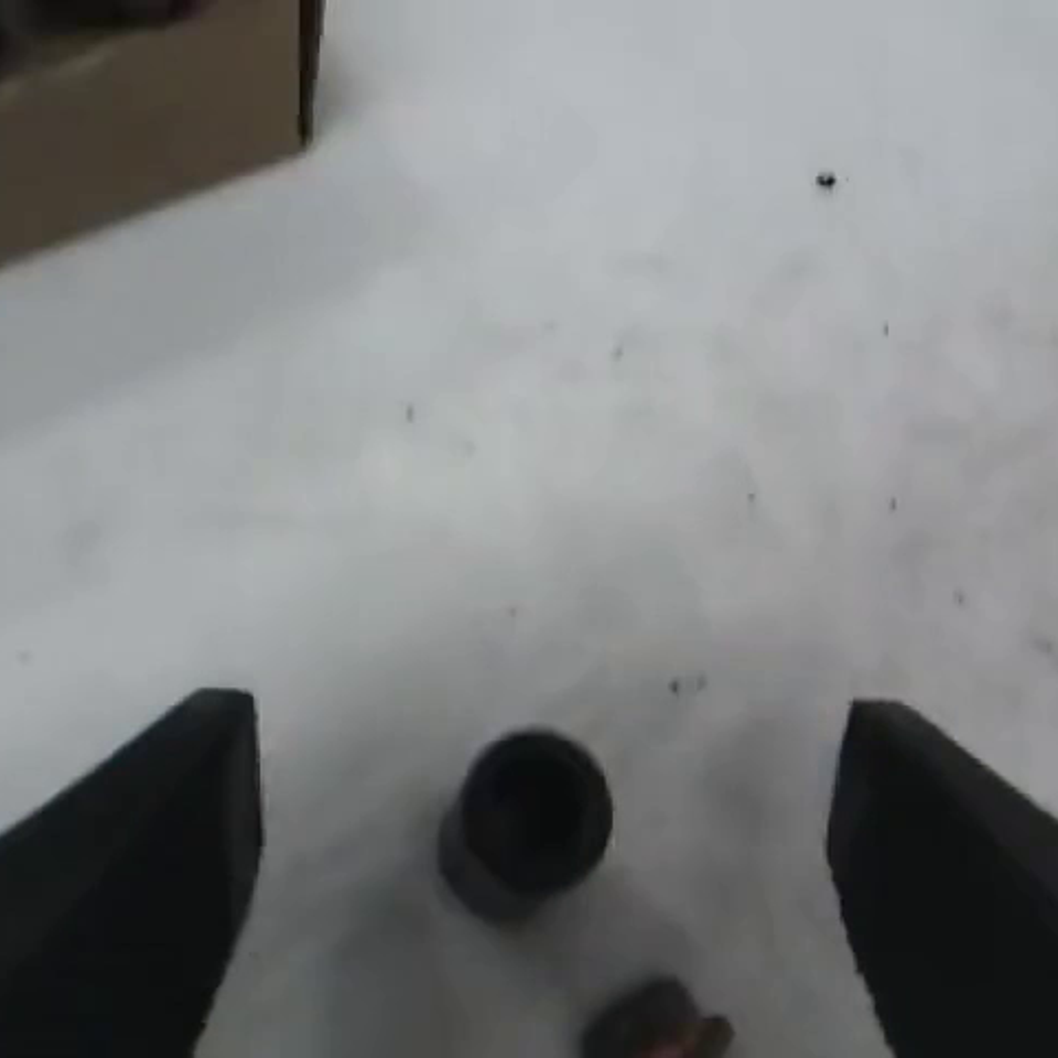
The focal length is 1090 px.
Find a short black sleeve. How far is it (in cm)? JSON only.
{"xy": [525, 821], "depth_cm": 12.4}
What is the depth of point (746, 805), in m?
0.16
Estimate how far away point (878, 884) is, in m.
0.11
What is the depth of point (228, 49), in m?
0.16
